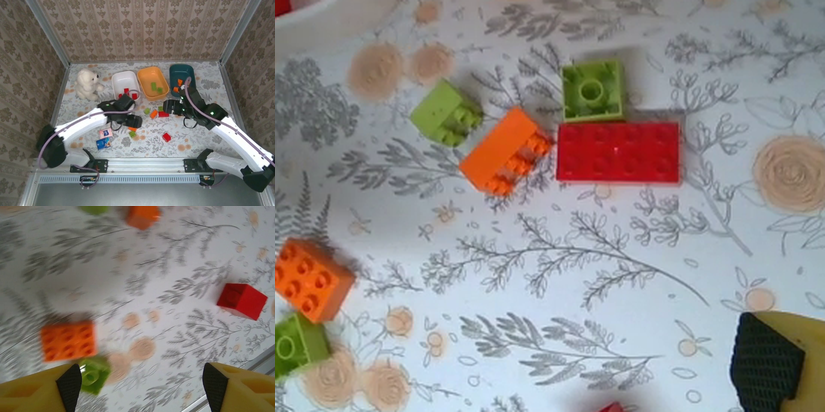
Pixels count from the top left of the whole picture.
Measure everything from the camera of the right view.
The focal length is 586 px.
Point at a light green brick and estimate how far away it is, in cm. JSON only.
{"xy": [448, 111], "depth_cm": 33.3}
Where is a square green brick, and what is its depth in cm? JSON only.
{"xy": [592, 88], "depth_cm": 32.3}
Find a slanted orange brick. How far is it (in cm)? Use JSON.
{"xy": [506, 149], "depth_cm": 31.6}
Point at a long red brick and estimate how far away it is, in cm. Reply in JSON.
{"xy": [618, 149], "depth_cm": 30.6}
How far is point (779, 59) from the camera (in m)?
0.305
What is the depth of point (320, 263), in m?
0.357
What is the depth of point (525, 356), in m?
0.319
